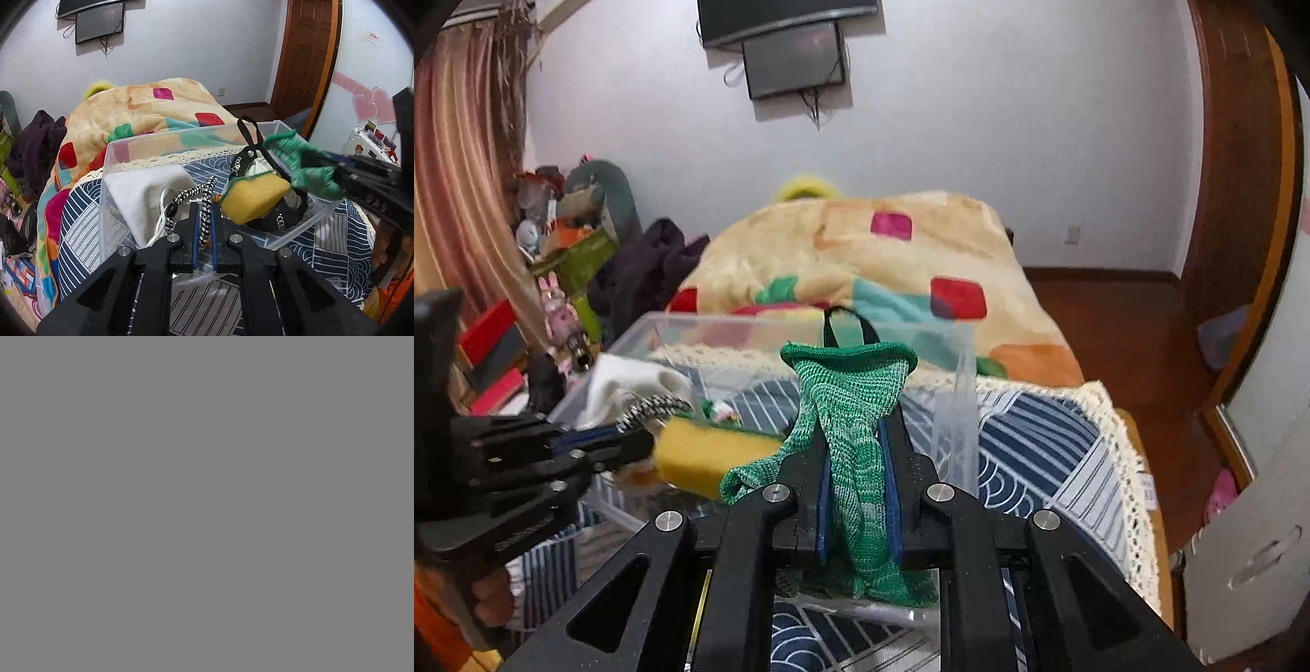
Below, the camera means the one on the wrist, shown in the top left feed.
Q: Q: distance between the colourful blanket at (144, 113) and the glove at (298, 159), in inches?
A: approx. 19.7 inches
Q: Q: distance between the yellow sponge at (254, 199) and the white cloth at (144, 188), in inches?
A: approx. 3.3 inches
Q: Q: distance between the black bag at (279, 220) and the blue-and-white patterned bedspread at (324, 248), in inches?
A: approx. 3.8 inches
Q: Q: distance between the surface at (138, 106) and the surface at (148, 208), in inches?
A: approx. 20.7 inches
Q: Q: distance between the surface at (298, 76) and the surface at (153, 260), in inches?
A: approx. 86.0 inches
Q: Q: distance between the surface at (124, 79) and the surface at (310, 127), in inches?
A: approx. 63.5 inches
